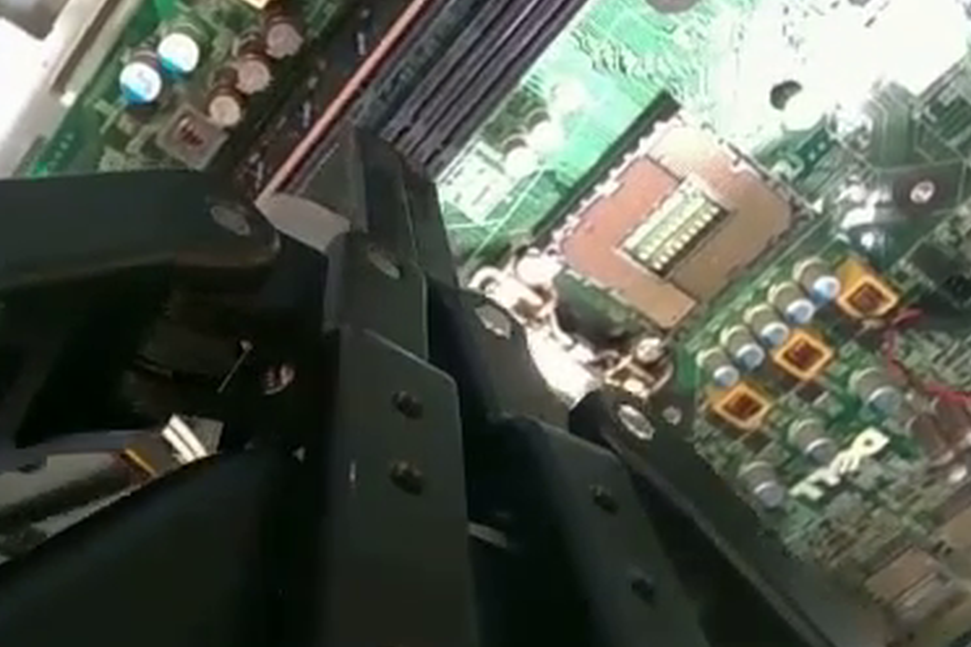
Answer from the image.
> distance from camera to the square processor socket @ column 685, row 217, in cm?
About 22.1 centimeters.
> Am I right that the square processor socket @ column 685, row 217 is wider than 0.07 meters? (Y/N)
N.
